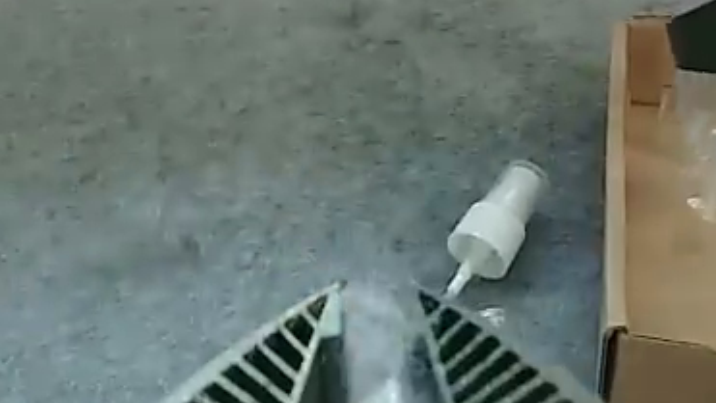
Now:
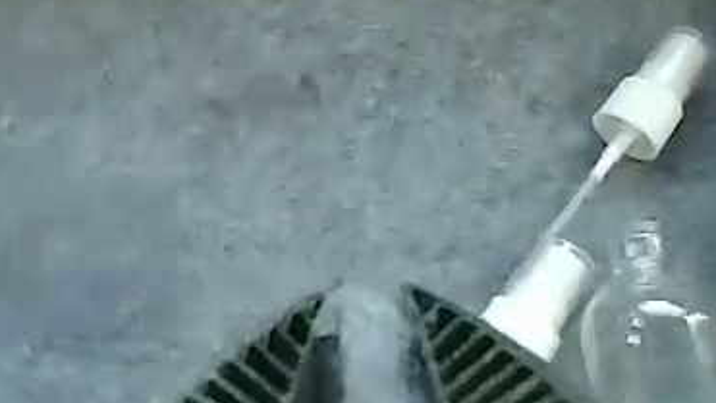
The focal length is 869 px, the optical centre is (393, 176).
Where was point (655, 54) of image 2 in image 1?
[498, 185]
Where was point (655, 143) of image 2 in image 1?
[504, 260]
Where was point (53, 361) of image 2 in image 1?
out of view
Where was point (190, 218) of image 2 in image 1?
[69, 373]
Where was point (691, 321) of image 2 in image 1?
out of view
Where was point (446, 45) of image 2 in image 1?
[317, 202]
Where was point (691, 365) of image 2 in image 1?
out of view
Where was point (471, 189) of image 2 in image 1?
hidden
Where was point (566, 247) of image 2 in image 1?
hidden
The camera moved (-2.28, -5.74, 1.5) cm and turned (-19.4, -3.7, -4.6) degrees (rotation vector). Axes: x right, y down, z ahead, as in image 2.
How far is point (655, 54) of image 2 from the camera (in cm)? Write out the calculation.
Same point in image 1: (498, 185)
Lens distortion: small
Without the rotation = (498, 185) rotated by (19.4, 3.7, 4.6) degrees = (575, -110)
Shift in y = -110 - 54 = -164 px
Pixels from centre = -110 - 176 = -286 px
Depth = (focal length × move down - pixels from centre × move ahead) / shift = (869 × (-5.74) - (-286) × 1.5) / (-164) = (-4988.06 - (-429)) / (-164) = -4559.06 / (-164) = 27.8 cm
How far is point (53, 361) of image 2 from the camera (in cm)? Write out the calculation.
Same point in image 1: out of view, so can't triangulate
Depth ≈ 26.7 cm
